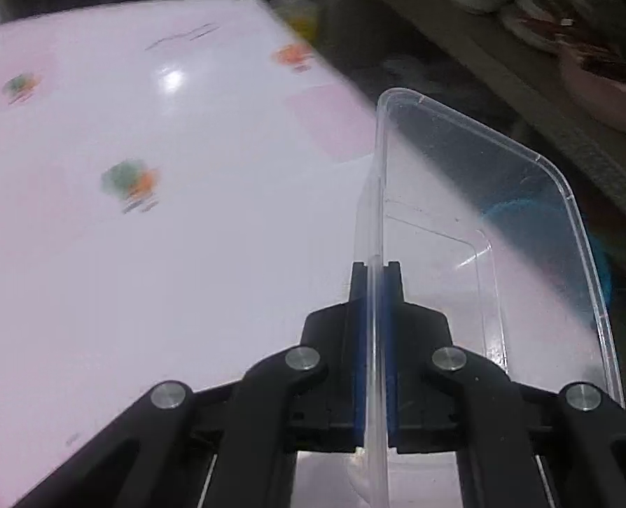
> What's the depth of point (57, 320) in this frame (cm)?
Its depth is about 22.6 cm.
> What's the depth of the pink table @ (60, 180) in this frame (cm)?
Its depth is about 28.6 cm.
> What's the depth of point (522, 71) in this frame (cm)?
Its depth is about 64.4 cm.
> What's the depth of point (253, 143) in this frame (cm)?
Its depth is about 32.5 cm.
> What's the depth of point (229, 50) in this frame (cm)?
Its depth is about 40.2 cm.
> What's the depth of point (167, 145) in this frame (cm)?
Its depth is about 31.7 cm.
